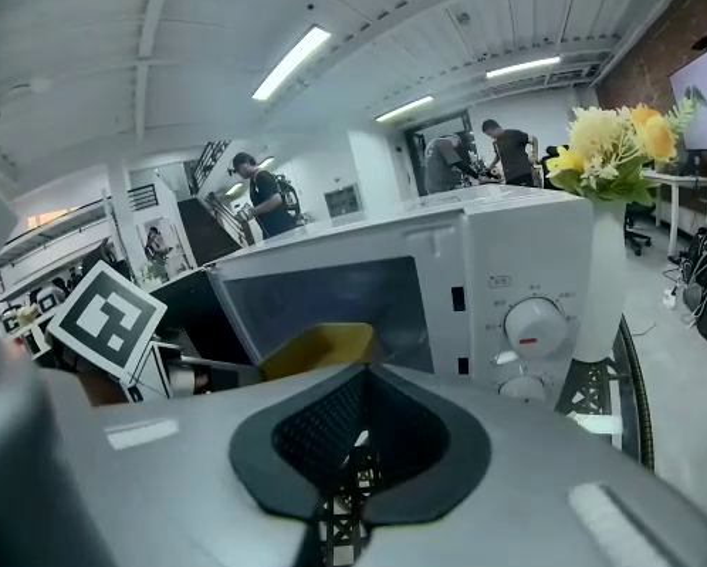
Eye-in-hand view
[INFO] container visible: YES
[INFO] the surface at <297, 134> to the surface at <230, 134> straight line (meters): 1.4
